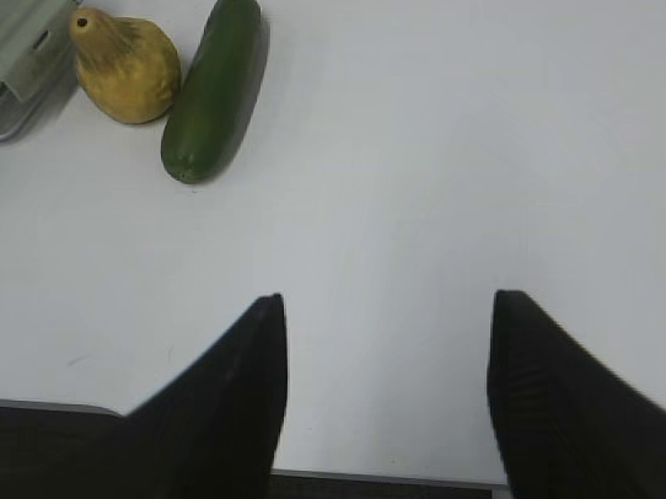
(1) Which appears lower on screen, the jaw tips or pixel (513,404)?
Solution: pixel (513,404)
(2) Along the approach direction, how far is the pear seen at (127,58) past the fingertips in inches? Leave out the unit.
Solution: 12.0
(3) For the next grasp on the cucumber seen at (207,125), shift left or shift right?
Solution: left
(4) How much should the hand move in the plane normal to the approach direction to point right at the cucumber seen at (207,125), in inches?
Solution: 4.4 left / 1.6 down
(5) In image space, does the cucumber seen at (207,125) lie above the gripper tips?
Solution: yes
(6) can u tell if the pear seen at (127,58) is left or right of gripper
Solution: left
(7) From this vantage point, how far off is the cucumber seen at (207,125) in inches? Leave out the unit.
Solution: 15.4
